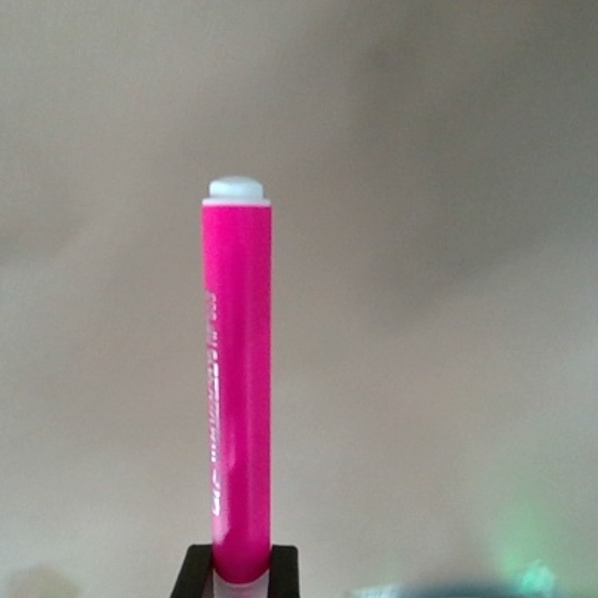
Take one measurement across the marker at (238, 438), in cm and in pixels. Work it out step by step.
Physical span ≈ 1.4 cm
Opposite edges: (209, 438), (268, 438)
Apparent span = 268 − 209 = 59 px
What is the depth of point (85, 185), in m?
0.237
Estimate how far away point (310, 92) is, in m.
0.196
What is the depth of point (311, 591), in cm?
54.5
